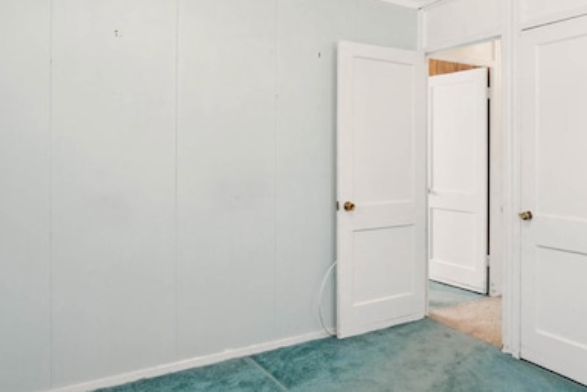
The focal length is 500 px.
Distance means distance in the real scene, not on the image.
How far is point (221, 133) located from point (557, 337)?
242 cm

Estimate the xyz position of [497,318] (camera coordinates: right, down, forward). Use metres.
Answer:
(1.65, 0.99, 3.87)

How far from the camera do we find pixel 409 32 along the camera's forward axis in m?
3.85

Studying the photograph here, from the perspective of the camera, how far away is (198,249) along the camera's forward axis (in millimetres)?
3229

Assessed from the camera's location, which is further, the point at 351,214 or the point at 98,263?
the point at 351,214

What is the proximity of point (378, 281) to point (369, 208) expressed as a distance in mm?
565

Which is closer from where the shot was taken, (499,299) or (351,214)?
(351,214)

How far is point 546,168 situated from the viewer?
2830 millimetres

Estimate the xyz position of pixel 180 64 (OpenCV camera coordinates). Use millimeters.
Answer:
(-663, -796, 3113)

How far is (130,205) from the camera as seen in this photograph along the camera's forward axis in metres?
3.05

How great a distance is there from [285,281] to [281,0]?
1911 millimetres

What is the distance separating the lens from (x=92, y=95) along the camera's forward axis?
293 cm

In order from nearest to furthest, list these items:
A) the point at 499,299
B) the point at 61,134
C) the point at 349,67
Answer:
1. the point at 61,134
2. the point at 349,67
3. the point at 499,299

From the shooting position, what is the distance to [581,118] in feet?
8.56

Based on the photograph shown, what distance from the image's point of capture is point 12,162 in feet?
9.21

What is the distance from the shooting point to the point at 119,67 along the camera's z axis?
9.77ft

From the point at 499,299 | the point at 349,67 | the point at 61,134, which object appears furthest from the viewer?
the point at 499,299

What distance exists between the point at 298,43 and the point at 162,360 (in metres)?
2.20

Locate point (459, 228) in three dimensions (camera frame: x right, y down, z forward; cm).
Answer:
(168, 32, 484)

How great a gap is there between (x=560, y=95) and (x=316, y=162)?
5.47 feet

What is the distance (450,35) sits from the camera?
3556 millimetres

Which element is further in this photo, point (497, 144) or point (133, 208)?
point (497, 144)

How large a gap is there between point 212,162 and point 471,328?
2.26m
